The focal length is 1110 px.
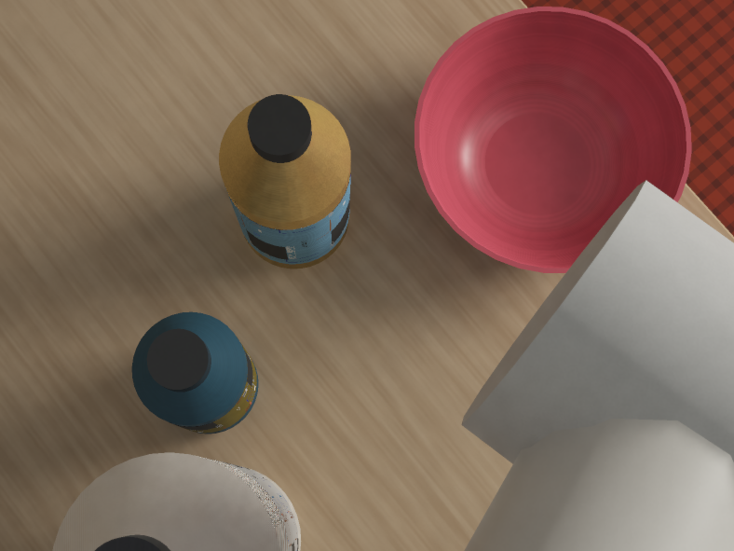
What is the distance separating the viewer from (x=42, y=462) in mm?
661

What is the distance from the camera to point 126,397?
0.669 m

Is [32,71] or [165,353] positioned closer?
[165,353]

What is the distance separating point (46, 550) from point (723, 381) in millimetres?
473

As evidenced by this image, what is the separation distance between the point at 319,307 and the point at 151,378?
0.149m

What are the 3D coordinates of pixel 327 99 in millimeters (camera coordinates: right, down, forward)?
(-25, -113, 708)

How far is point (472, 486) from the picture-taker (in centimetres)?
66.4

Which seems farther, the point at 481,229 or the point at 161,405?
the point at 481,229

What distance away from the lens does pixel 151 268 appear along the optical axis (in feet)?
2.246

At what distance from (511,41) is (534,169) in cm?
8.0

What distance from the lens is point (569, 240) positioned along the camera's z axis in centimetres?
67.9

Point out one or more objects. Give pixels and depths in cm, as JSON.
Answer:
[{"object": "bowl", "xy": [547, 132], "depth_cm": 70.3}, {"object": "bottle", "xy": [195, 373], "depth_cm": 54.1}]

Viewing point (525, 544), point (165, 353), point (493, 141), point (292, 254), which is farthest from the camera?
point (493, 141)

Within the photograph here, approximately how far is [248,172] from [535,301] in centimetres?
22.3

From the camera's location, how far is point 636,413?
0.300 m

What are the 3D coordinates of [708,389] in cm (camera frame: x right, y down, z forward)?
(9.1, 3.0, 29.7)

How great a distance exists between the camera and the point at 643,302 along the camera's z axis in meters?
0.301

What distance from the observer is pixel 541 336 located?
0.994 feet
